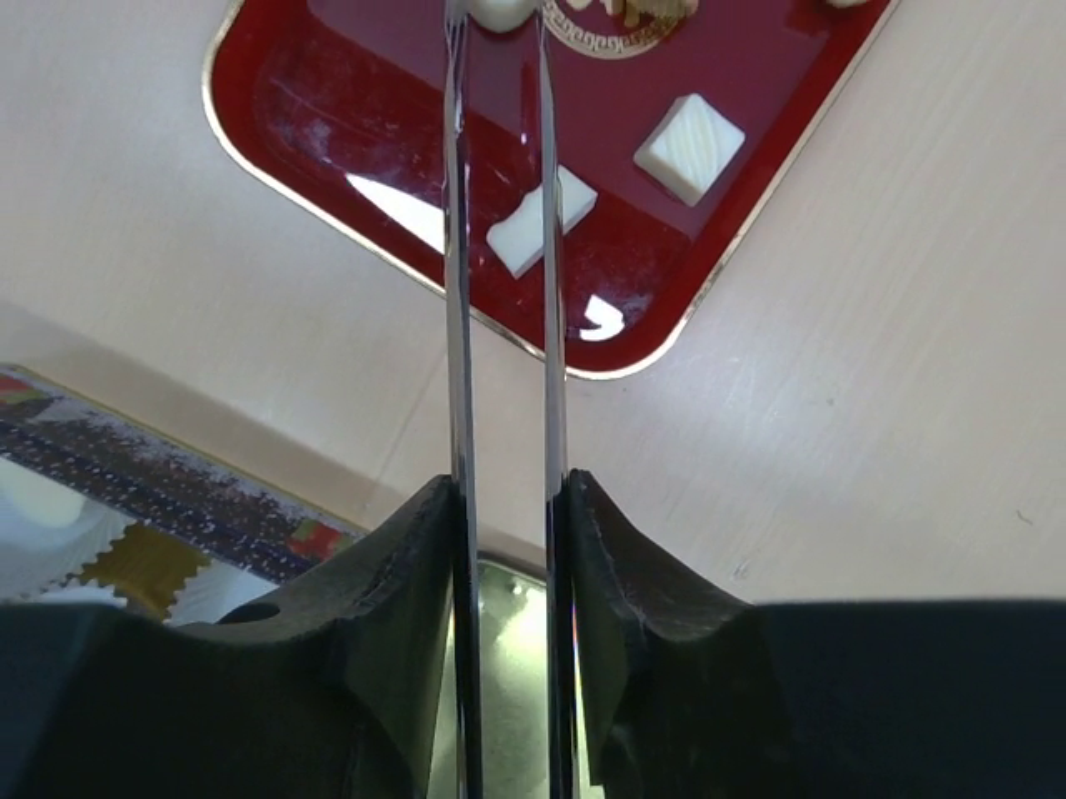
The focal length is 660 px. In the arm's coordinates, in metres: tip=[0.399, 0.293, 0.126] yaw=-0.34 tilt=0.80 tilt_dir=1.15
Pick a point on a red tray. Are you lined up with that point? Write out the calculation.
Red tray: pixel (323, 87)
Spot straight below the gripper: (502, 440)
Error right in the image ~ -0.056 m
Error up in the image ~ 0.118 m
Image right, in the arm's axes = (cos(yaw), sin(yaw)) = (cos(-0.34), sin(-0.34)) = (0.943, -0.333)
Image up, in the arm's axes = (-sin(yaw), cos(yaw)) = (0.333, 0.943)
Move = error right * image right + error up * image up = -0.056 * (0.943, -0.333) + 0.118 * (0.333, 0.943) = (-0.014, 0.130) m
New position = tip + move = (0.399, 0.293) + (-0.014, 0.130) = (0.385, 0.423) m
Length of the move = sqrt((-0.014)**2 + 0.130**2) = 0.131 m
Lined up (within 0.02 m)? 0.131 >= 0.02, so no
